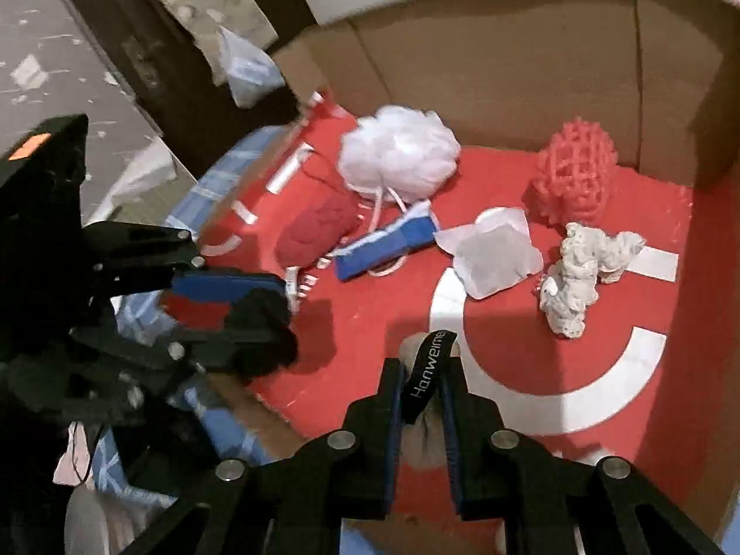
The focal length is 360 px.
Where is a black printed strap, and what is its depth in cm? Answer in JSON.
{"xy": [433, 356], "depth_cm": 11.7}
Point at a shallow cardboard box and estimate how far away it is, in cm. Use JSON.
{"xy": [671, 68], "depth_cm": 14.3}
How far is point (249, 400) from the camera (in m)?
0.196
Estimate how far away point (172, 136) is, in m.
0.991
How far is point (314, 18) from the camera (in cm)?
125.5
